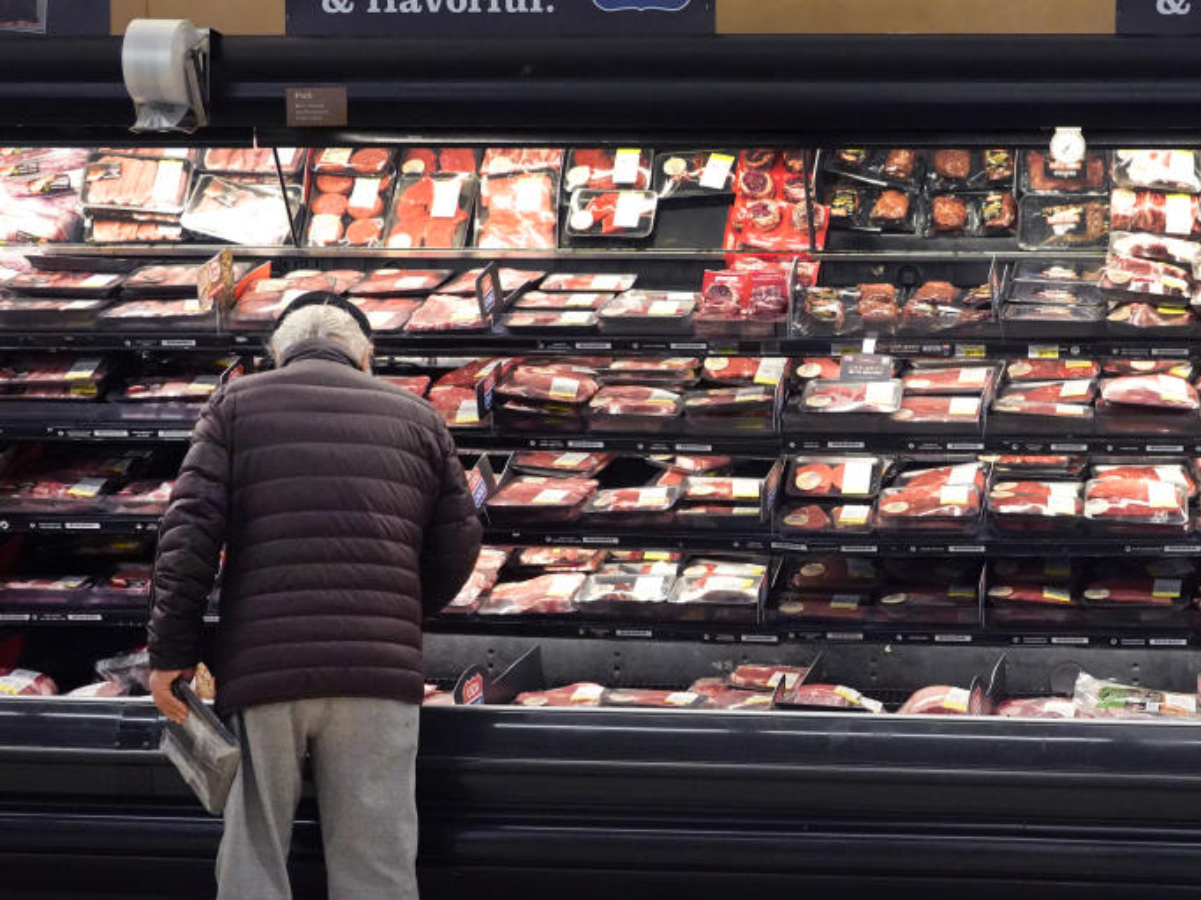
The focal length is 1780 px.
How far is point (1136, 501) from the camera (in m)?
4.699
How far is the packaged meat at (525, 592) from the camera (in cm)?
482.8
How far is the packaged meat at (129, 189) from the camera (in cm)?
519.1
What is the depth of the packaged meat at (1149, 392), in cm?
477.0
